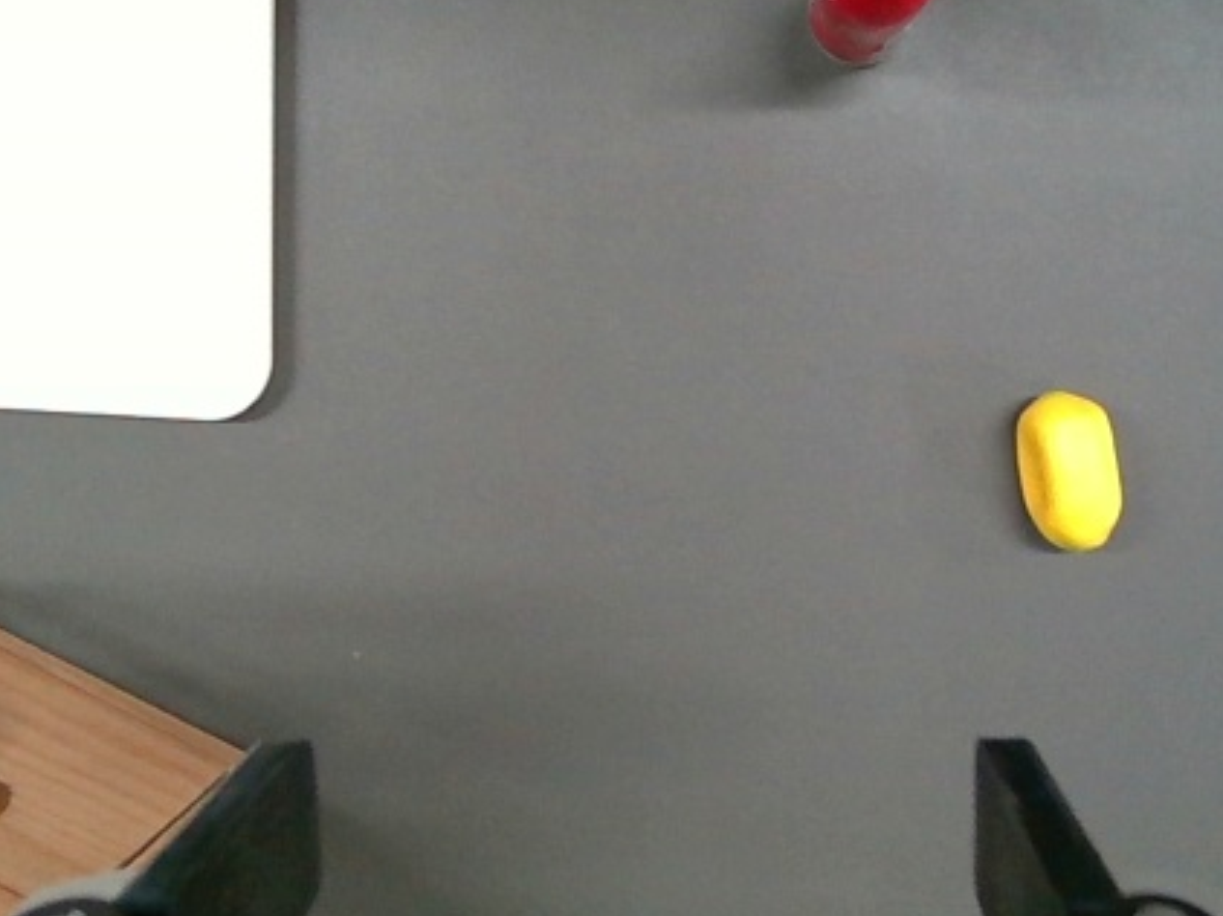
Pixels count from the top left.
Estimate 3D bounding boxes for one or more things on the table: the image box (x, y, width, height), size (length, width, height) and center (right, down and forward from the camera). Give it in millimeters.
- yellow block: [1017, 391, 105, 160], [79, 45, 45], [232, 6, 560] mm

